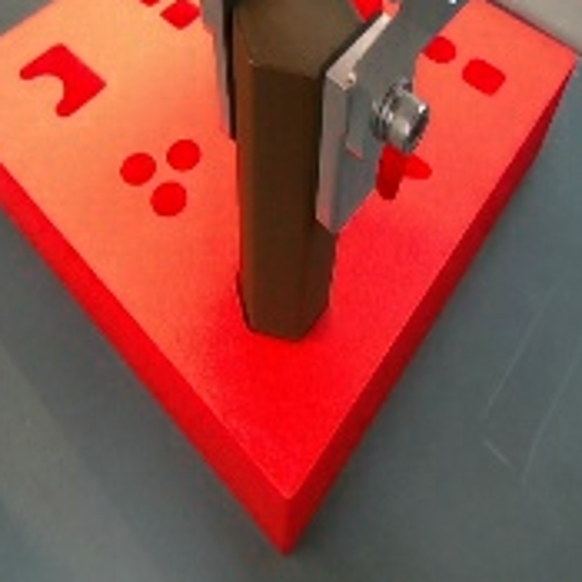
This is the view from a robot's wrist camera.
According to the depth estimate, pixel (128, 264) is 19.8 centimeters from the camera.
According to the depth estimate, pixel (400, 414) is 23.1 centimeters from the camera.
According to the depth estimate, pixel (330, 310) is 19.4 centimeters from the camera.
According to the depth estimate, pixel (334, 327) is 19.1 centimeters from the camera.
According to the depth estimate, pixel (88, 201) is 21.1 centimeters from the camera.
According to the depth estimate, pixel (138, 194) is 21.4 centimeters from the camera.
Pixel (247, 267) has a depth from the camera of 17.1 centimeters.
